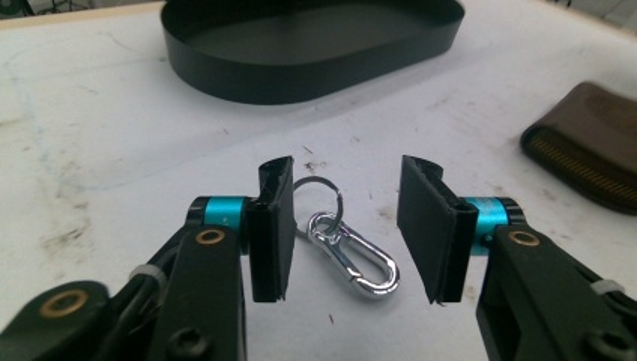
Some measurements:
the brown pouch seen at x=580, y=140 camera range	19.5 cm
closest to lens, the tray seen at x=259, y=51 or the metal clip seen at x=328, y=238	The metal clip
